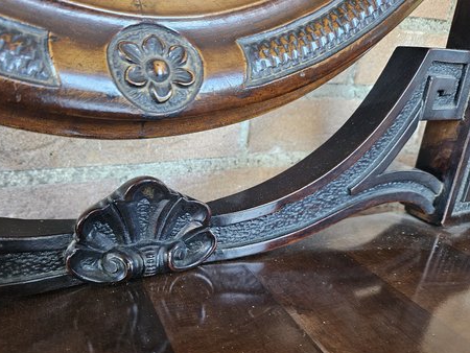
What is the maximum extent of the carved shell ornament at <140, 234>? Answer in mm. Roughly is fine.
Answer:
80mm
